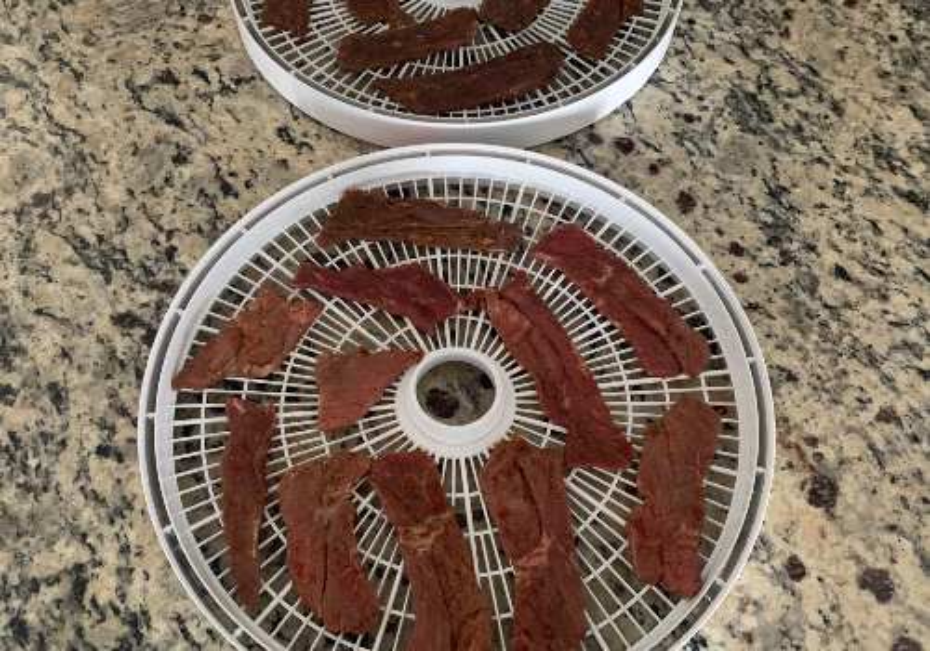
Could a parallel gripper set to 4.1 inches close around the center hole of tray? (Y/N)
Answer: Y
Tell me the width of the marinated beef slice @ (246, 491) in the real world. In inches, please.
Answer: 0.9 inches, roughly.
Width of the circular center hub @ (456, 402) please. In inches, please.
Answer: Around 2.6 inches, I'd say.
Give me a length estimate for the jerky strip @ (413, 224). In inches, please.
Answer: Looks like 4.3 inches.
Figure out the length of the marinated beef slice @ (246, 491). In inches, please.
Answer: Roughly 4.3 inches at its longest.
